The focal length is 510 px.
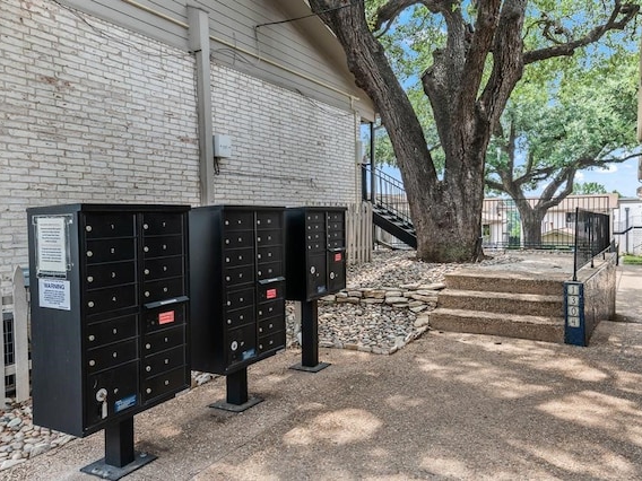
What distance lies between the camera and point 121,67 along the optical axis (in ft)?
20.7

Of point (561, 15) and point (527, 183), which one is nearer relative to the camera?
point (561, 15)

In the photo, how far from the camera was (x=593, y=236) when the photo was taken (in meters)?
7.69

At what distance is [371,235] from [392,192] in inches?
169

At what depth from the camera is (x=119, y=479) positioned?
8.96 ft

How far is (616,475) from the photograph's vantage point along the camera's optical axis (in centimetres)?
270

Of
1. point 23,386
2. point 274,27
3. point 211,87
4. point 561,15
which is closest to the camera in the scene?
point 23,386

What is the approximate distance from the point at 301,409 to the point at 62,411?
1.68 meters

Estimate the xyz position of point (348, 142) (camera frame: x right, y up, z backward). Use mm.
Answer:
(630, 2225, -11581)

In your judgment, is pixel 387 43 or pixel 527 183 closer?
pixel 387 43

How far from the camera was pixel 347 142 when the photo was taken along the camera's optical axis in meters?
11.5

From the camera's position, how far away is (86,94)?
589 centimetres

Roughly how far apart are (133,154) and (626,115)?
16.7m

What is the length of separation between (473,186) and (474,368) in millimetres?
4520

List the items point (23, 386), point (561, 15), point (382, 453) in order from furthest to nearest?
point (561, 15), point (23, 386), point (382, 453)

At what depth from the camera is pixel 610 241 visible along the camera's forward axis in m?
11.6

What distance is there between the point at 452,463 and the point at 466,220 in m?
6.09

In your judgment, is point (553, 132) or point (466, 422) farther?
point (553, 132)

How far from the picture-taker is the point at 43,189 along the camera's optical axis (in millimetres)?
5405

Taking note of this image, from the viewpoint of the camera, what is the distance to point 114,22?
246 inches

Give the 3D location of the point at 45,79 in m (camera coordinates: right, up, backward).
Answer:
(-2.96, 1.73, -5.45)

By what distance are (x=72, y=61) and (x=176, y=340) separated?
4.28 m

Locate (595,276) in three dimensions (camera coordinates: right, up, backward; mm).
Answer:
(3400, -442, -6328)
